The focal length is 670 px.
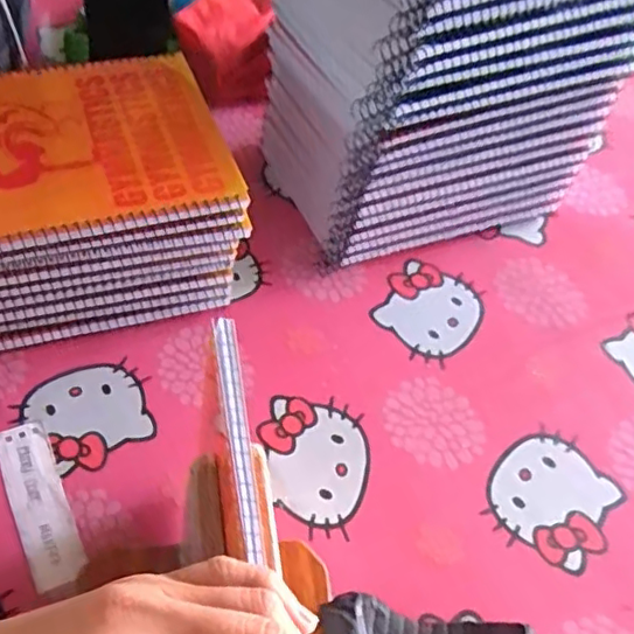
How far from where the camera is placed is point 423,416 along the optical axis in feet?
1.500

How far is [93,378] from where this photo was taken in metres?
0.426

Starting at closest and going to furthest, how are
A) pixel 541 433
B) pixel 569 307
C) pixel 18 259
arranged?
pixel 18 259
pixel 541 433
pixel 569 307

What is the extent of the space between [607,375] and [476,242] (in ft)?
0.465

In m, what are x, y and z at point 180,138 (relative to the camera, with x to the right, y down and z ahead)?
(-0.088, -0.109, 0.432)

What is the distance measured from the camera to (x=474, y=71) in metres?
0.445

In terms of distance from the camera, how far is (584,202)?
0.621m

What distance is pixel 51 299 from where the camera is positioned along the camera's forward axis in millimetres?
412

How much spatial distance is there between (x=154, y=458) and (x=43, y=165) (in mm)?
188

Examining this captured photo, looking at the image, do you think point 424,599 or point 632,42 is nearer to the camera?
point 424,599

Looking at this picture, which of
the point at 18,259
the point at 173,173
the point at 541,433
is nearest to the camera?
the point at 18,259

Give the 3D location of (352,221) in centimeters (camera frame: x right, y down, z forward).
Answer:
(1.9, -6.3, 49.2)

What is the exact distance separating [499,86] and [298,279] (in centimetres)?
17.5

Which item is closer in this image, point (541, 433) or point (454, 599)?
point (454, 599)

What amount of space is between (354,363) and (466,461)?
0.318 feet

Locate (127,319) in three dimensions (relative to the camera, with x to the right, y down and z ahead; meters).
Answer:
(-0.131, 0.002, 0.451)

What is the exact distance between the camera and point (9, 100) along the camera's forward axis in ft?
1.401

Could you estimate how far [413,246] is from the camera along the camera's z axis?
21.56 inches

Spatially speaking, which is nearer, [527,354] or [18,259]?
[18,259]

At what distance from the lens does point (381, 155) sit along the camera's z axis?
1.502 ft

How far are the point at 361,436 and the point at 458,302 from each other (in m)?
0.144

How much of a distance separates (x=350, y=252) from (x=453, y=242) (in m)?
0.096

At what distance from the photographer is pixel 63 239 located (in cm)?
37.2
